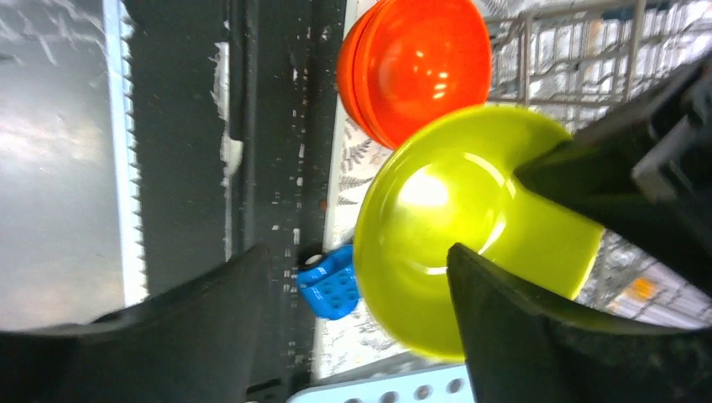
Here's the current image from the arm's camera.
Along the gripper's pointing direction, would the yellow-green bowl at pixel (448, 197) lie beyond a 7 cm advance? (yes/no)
No
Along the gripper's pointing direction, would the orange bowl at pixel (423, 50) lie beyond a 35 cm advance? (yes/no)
No
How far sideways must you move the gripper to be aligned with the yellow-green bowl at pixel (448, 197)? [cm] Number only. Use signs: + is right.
+4.8
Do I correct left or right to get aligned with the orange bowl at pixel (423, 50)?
right
